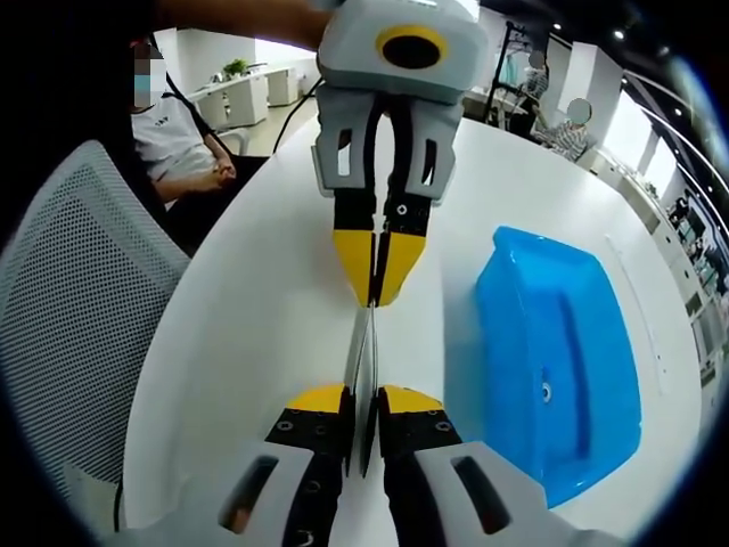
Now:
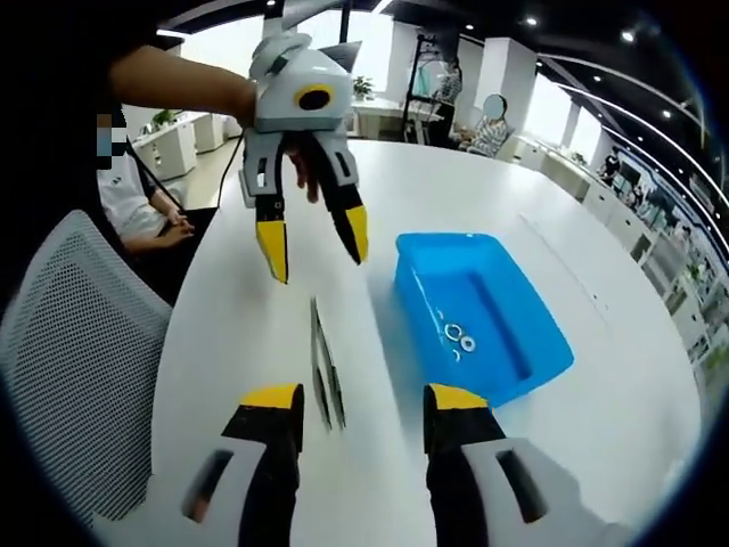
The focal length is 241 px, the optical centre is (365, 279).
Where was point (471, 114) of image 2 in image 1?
[553, 116]
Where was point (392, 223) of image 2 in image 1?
[479, 214]
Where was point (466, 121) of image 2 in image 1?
[548, 122]
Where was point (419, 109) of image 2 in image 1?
[504, 99]
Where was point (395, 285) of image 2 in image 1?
[476, 288]
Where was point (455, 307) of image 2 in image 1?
[539, 337]
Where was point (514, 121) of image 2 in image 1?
[595, 132]
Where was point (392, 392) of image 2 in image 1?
hidden
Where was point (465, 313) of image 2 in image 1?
[548, 349]
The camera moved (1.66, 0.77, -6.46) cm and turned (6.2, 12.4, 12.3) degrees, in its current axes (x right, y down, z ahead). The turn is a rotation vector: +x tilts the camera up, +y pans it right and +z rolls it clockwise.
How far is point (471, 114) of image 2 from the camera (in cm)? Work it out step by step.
Same point in image 1: (553, 116)
Lens distortion: too large to triangulate
Estimated depth ~ 307.1 cm
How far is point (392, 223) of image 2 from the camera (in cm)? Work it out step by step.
Same point in image 1: (479, 214)
Lens distortion: too large to triangulate
Estimated depth ~ 33.3 cm
